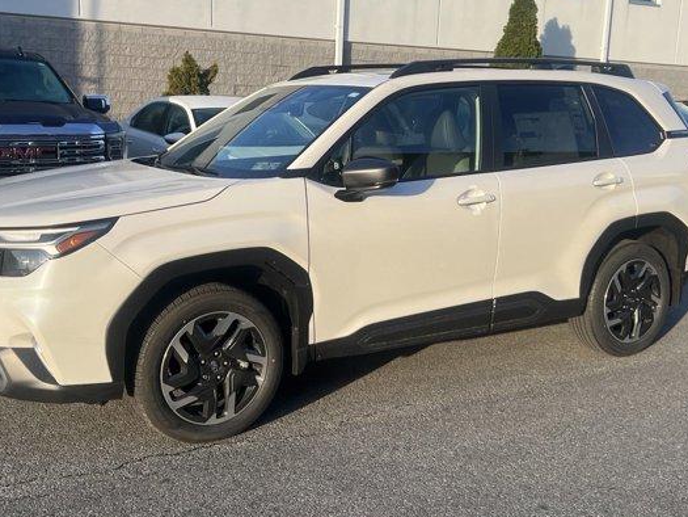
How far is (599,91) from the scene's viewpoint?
5380 mm

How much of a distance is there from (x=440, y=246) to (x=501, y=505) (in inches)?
58.4

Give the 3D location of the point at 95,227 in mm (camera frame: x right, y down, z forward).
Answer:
(-1094, -135, 3629)

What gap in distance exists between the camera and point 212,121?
5412 mm

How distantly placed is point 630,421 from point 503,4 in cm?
1782

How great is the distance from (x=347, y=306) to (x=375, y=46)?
15682 mm

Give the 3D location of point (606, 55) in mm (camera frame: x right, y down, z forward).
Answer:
(7013, -5420, 22286)

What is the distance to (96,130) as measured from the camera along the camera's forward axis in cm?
728

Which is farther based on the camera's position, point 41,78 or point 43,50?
point 43,50

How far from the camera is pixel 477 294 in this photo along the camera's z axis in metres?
4.73

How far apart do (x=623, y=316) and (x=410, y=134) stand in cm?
197

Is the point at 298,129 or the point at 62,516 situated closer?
the point at 62,516

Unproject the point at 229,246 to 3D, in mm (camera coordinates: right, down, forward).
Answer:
(-534, -58, 3880)

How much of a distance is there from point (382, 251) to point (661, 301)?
233 centimetres

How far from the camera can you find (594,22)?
22.3 m

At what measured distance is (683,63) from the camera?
24.1 meters

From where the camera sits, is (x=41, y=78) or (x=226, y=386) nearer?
(x=226, y=386)

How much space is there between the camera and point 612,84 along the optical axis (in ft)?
17.9

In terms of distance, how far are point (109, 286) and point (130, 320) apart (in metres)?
0.19

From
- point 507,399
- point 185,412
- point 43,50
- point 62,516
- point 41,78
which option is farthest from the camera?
point 43,50

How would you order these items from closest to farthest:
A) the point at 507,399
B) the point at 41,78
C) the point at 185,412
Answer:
1. the point at 185,412
2. the point at 507,399
3. the point at 41,78

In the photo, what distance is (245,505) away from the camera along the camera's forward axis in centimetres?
348

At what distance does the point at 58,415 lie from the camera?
4.30m
